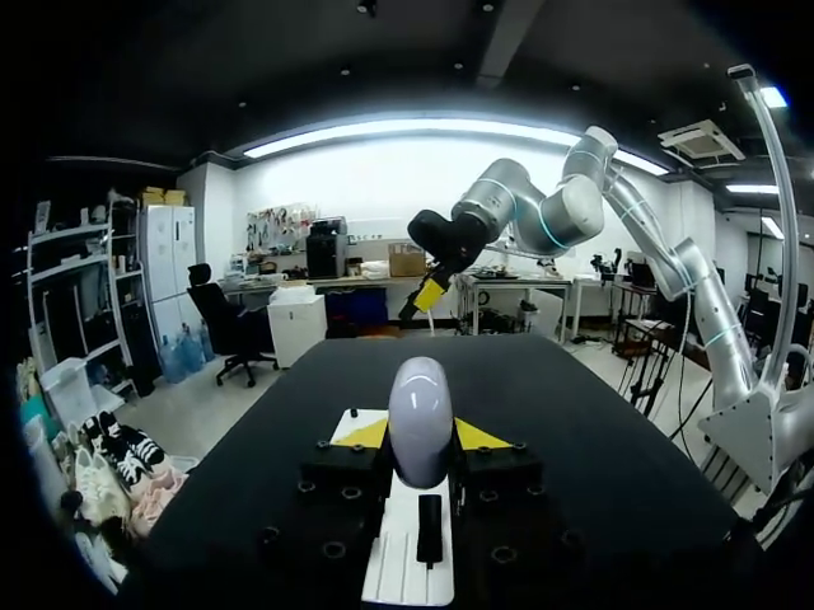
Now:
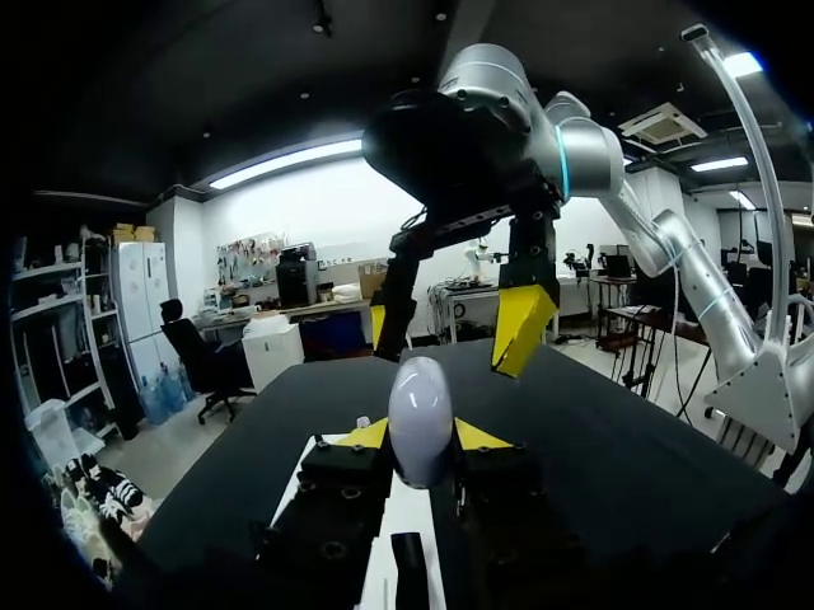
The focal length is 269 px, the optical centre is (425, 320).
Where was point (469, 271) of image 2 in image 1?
[498, 260]
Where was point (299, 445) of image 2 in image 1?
[334, 416]
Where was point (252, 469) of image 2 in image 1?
[290, 436]
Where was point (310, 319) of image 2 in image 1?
[336, 291]
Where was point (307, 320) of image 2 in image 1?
[333, 292]
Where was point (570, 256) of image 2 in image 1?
[597, 257]
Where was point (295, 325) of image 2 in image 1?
[321, 297]
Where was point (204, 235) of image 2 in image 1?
[235, 201]
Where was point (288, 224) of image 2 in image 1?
[321, 196]
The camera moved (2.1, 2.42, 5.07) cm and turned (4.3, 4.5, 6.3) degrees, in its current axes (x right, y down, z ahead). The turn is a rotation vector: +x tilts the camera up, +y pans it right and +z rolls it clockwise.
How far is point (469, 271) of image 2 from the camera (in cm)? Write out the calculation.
Same point in image 1: (498, 260)
Lens distortion: small
Without the rotation = (498, 260) rotated by (-4.3, -4.5, -6.3) degrees = (469, 275)
Shift in y = 275 - 271 = 4 px, too small to triangulate
Depth: about 313.1 cm
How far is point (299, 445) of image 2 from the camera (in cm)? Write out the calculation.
Same point in image 1: (334, 416)
Lens distortion: too large to triangulate
Depth: about 32.5 cm
